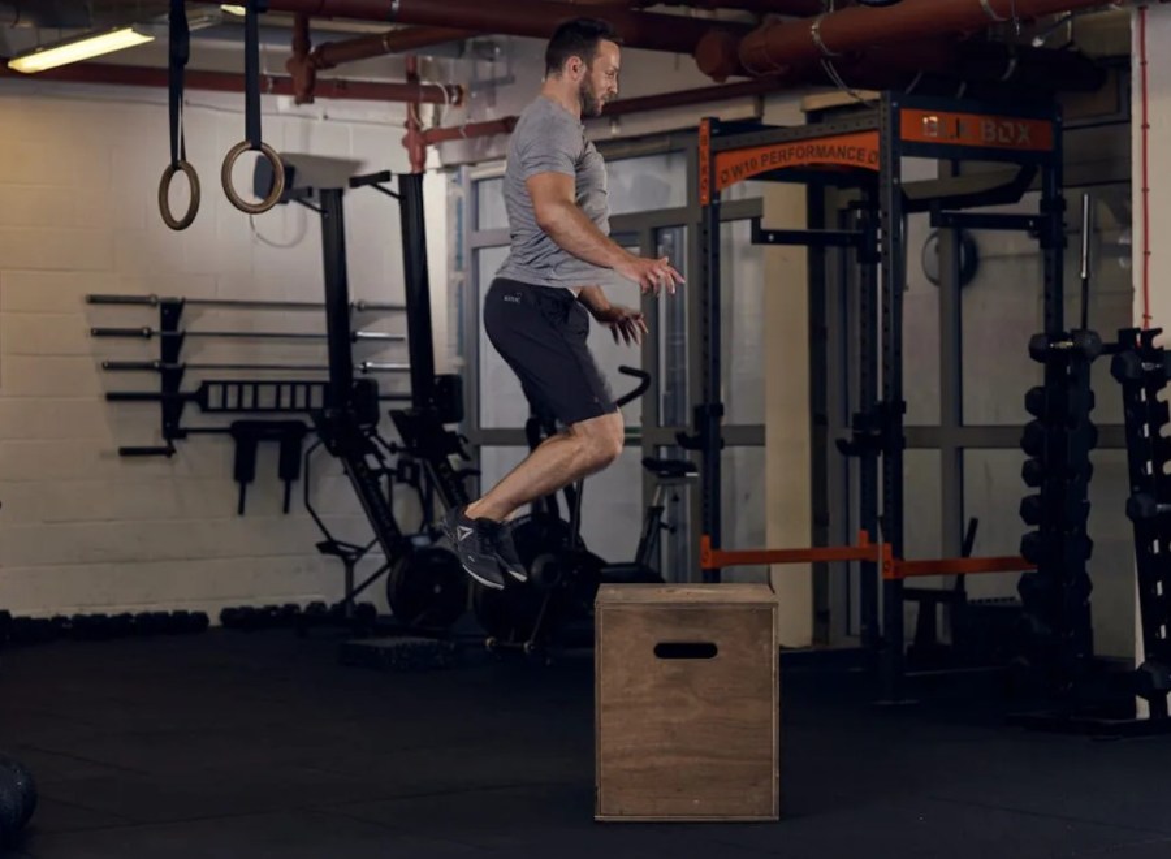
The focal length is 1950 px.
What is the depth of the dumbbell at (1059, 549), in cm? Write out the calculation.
Edges: (1019, 545), (1091, 553)
Real span ≈ 22.9 cm
Span in pixels = √((1091 - 1019)² + (553 - 545)²) = 72 px
Distance = focal length · real span / span in pixels = 1950 · 22.9 / 72 = 620.2 cm
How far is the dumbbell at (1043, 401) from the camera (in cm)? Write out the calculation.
Edges: (1024, 401), (1094, 402)
Real span ≈ 22.1 cm
Span in pixels = √((1094 - 1024)² + (402 - 401)²) = 70 px
Distance = focal length · real span / span in pixels = 1950 · 22.1 / 70 = 615.6 cm
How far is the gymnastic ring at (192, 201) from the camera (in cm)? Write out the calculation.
Edges: (180, 160), (179, 231)
Real span ≈ 19.8 cm
Span in pixels = √((180 - 179)² + (231 - 160)²) = 71 px
Distance = focal length · real span / span in pixels = 1950 · 19.8 / 71 = 543.8 cm
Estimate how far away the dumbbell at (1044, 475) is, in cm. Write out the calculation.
Edges: (1020, 472), (1092, 476)
Real span ≈ 22.7 cm
Span in pixels = √((1092 - 1020)² + (476 - 472)²) = 72 px
Distance = focal length · real span / span in pixels = 1950 · 22.7 / 72 = 614.8 cm
